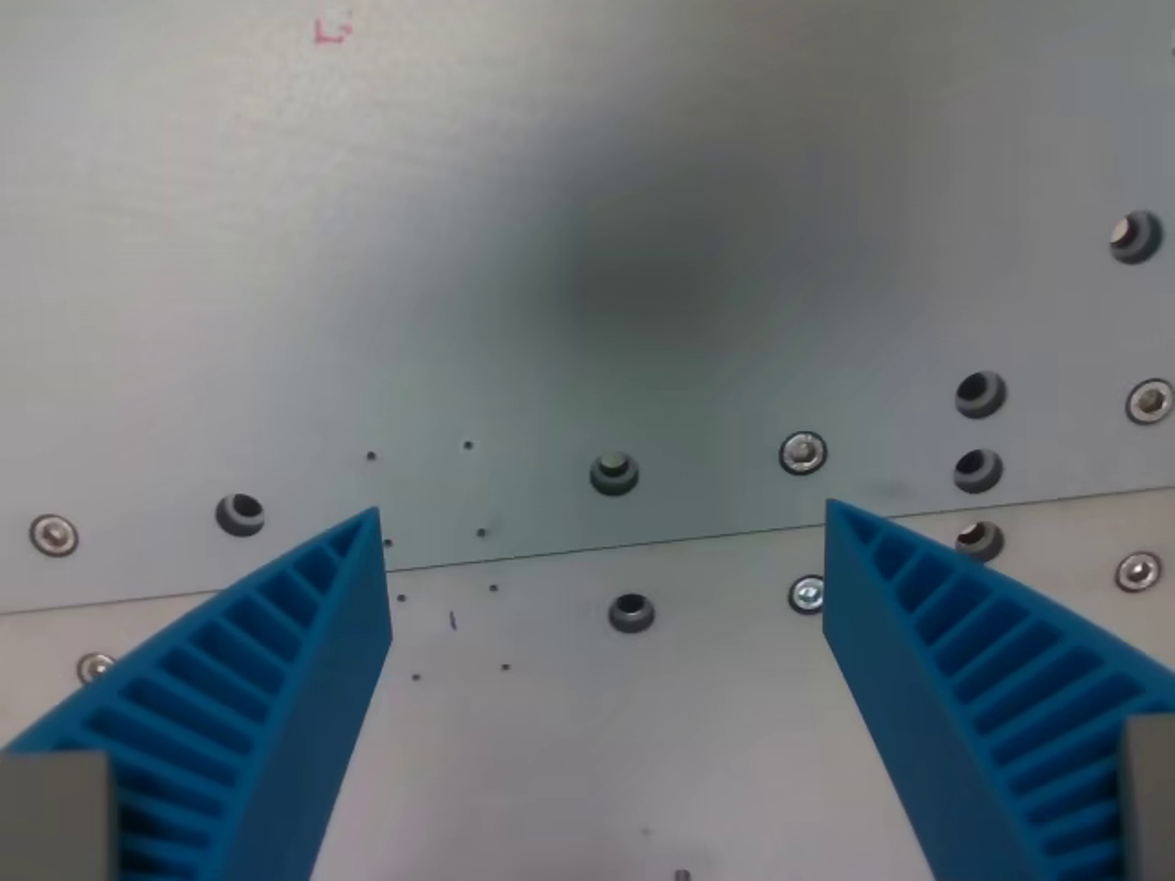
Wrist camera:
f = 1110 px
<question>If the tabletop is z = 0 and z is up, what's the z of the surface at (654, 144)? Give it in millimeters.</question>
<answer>The surface at (654, 144) is 0 millimetres above the tabletop.</answer>
